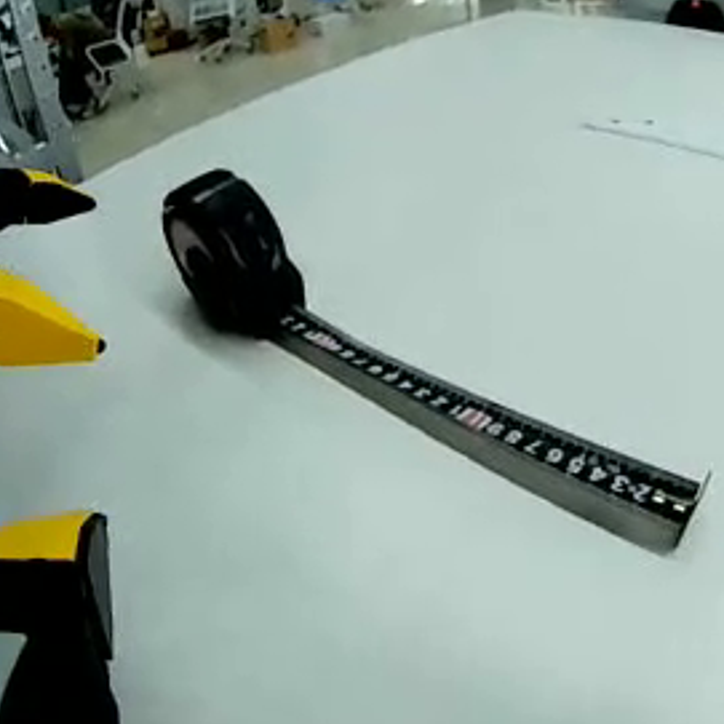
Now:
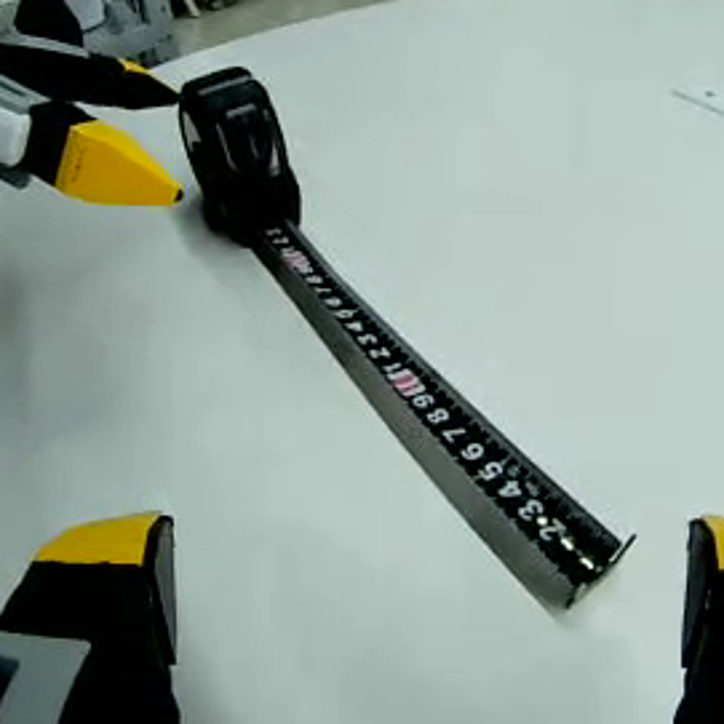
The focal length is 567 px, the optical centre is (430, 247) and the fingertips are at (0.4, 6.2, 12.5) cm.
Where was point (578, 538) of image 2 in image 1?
[665, 491]
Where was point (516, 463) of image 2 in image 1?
[593, 453]
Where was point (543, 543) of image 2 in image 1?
[642, 504]
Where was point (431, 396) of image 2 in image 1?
[500, 423]
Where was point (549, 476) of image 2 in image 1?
[622, 454]
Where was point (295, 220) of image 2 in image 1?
[301, 305]
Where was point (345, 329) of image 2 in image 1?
[398, 390]
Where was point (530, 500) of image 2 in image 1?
[616, 477]
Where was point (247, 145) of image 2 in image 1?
[255, 242]
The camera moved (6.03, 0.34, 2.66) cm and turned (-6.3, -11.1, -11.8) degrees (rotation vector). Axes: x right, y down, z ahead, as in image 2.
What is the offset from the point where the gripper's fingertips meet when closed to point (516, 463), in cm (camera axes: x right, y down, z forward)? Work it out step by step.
In image 1: (593, 453)
Lens distortion: noticeable, but triangulation still works here
With the camera's turn undone = (593, 453) rotated by (6.3, 11.1, 11.8) degrees = (669, 438)
Parallax in x = 669 - 516 = 153 px
Pixels from centre = 669 - 430 = 239 px
Depth = (focal length * move right - pixels from centre * move ahead) / parallax = (567 * 6.03 - 239 * 2.66) / 153 = (3419.01 - 635.74) / 153 = 2783.27 / 153 = 18.2 cm
Right of the camera ≈ 2.9 cm
Down from the camera ≈ 7.4 cm
From the fingertips = (right, down, depth) - fingertips = (2.9, 7.4, 18.2) - (0.4, 6.2, 12.5) = (2.5, 1.2, 5.7) cm
Would closing now pinch that exact spot? no
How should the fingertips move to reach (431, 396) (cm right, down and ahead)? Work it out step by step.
In image 1: (500, 423)
Lens distortion: small
With the camera's turn undone = (500, 423) rotated by (6.3, 11.1, 11.8) degrees = (579, 384)
Parallax in x = 579 - 431 = 148 px
Pixels from centre = 579 - 430 = 149 px
Depth = (focal length * move right - pixels from centre * move ahead) / parallax = (567 * 6.03 - 149 * 2.66) / 148 = (3419.01 - 396.34) / 148 = 3022.67 / 148 = 20.4 cm
Right of the camera = (x - centre x) * depth / focal length = (431 - 430) * 20.4 / 567 = 0.0 cm
Down from the camera = (y - centre y) * depth / focal length = (396 - 247) * 20.4 / 567 = 5.4 cm
From the fingertips = (right, down, depth) - fingertips = (0.0, 5.4, 20.4) - (0.4, 6.2, 12.5) = (-0.4, -0.8, 7.9) cm
Would closing now pinch that exact spot? no
